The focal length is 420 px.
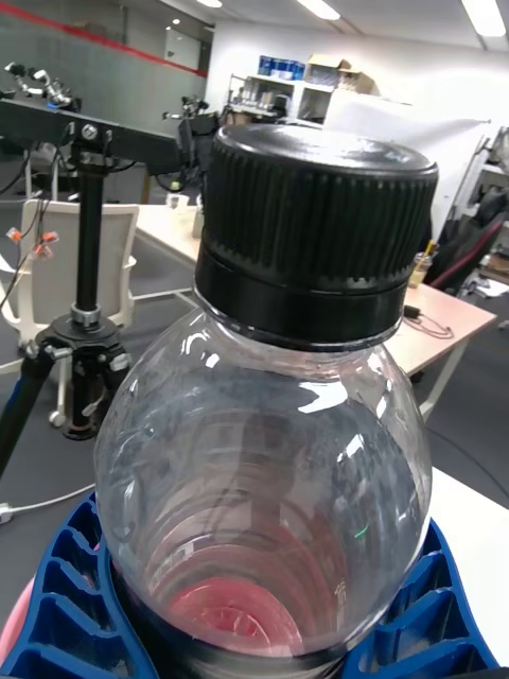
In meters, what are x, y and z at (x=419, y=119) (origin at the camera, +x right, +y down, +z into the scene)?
(2.091, -2.785, 5.171)

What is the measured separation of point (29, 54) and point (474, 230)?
6.026m

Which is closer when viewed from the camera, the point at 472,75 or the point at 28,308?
the point at 28,308

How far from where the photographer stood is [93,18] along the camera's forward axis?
5.650 m

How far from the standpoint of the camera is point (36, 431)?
69.37 inches

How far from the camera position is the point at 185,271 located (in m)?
3.739

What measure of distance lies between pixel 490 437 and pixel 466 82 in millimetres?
4966

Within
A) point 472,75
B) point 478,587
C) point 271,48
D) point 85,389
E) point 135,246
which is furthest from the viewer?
point 271,48

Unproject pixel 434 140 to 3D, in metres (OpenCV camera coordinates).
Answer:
(2.258, -2.498, 5.130)

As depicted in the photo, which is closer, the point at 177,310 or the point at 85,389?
the point at 85,389

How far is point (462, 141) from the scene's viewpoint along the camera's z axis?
496.2 centimetres

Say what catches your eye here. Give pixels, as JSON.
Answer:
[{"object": "bottle", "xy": [275, 425]}]

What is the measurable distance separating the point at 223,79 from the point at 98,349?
7790mm

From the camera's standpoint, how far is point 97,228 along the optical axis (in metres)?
0.599

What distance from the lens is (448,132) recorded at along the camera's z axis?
5028 millimetres

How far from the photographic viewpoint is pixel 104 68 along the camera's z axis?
5979 millimetres

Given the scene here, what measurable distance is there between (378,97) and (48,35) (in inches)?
178.66

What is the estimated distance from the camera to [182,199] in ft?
7.702
